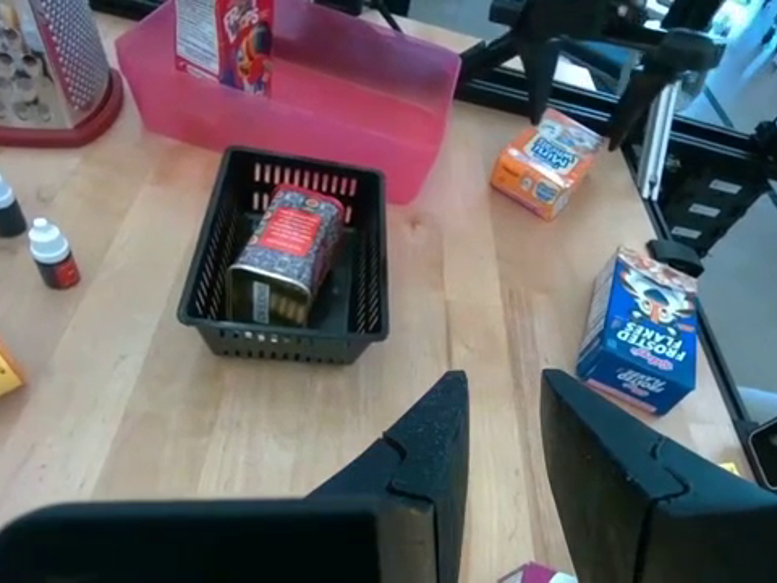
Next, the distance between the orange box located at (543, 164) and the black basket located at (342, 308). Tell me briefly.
Close to 0.237 metres.
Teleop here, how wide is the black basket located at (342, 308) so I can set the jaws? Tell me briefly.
0.110 metres wide.
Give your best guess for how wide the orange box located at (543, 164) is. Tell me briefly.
Around 0.074 metres, I'd say.
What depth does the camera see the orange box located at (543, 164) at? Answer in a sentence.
Its depth is about 0.482 metres.
